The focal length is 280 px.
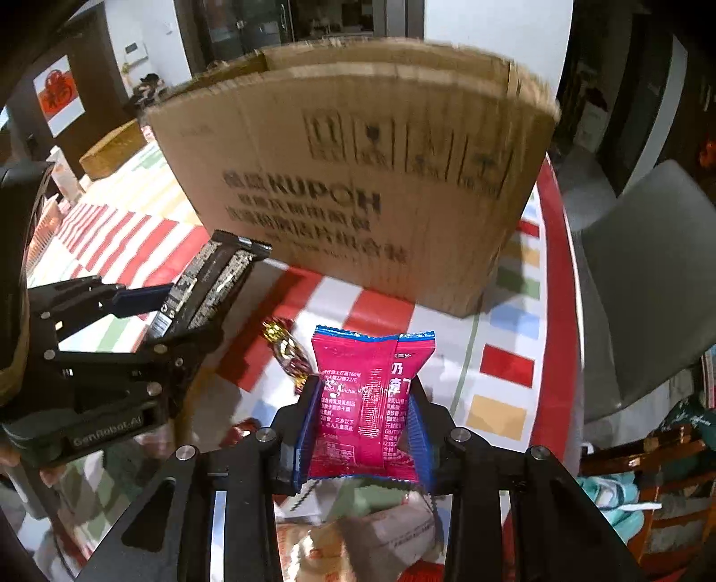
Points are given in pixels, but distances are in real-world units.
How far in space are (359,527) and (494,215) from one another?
14.2 centimetres

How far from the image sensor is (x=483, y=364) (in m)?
0.167

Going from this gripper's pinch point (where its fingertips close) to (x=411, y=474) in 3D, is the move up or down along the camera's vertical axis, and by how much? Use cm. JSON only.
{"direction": "down", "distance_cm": 3.3}

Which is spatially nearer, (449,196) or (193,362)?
(449,196)

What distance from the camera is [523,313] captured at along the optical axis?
18.3 cm

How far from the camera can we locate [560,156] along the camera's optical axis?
126.0 cm

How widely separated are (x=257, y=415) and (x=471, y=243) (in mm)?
157

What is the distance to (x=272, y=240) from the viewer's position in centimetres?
18.7

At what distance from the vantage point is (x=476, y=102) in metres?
0.063

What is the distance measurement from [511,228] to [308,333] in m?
0.139

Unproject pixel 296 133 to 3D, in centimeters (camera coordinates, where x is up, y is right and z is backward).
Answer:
(7.5, -2.8, -9.9)

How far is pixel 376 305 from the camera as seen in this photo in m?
0.193

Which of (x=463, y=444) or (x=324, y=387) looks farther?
(x=324, y=387)

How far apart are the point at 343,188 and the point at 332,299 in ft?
0.301

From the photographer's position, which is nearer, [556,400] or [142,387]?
[142,387]

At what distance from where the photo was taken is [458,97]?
2.51 inches

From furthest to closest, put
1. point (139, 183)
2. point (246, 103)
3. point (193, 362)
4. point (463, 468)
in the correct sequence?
1. point (139, 183)
2. point (193, 362)
3. point (246, 103)
4. point (463, 468)

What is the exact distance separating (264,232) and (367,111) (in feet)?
0.408

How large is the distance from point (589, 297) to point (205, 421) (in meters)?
0.699

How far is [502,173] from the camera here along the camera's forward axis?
0.081 m

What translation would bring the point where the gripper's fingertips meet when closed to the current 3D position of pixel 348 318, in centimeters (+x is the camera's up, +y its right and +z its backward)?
(3.0, -1.0, -5.9)

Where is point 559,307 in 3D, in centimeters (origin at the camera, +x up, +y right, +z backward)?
(0.1, 16.1, -18.4)

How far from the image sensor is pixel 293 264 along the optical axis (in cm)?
20.9

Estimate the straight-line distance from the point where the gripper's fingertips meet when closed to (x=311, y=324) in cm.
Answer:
7.3

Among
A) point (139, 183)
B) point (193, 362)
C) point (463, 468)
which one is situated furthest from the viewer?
point (139, 183)

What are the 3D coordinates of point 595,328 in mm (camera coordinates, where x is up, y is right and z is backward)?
(-43, 498, -430)

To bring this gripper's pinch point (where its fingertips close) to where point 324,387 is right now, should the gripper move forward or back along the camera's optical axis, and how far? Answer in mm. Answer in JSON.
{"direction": "back", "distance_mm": 21}
